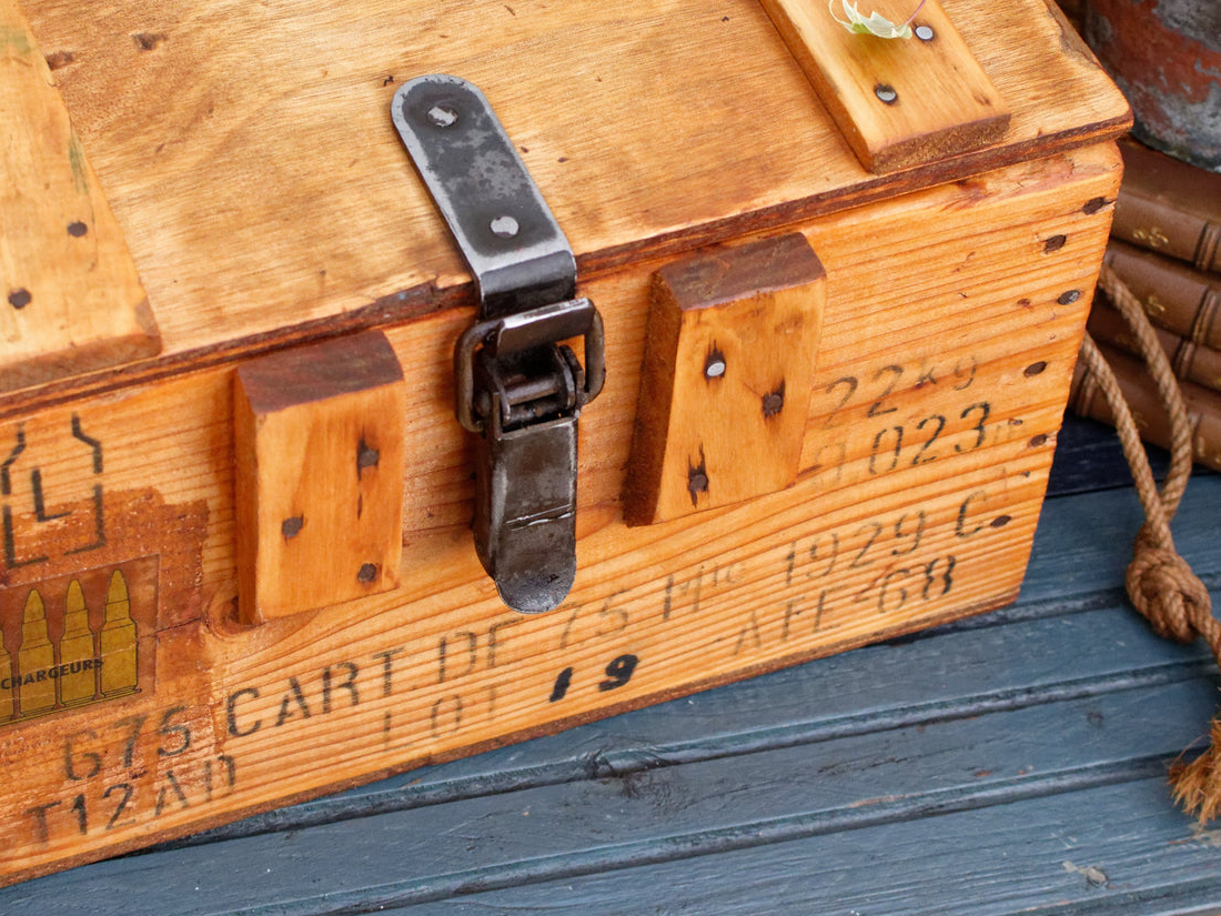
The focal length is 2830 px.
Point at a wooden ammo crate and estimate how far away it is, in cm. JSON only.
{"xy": [293, 300], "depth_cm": 81.1}
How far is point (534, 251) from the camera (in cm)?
82.2
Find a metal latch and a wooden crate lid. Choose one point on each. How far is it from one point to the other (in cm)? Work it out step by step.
Metal latch: pixel (507, 339), depth ≈ 82.5 cm
Wooden crate lid: pixel (315, 8), depth ≈ 88.1 cm
Difference across the image ≈ 11.7 cm
Depth difference = 88.1 − 82.5 = 5.6 cm
Straight-line distance = √(difference across the image² + depth difference²) = √(11.7² + 5.6²) = 13.0 cm
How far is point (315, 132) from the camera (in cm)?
84.9
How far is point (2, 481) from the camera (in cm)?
80.5
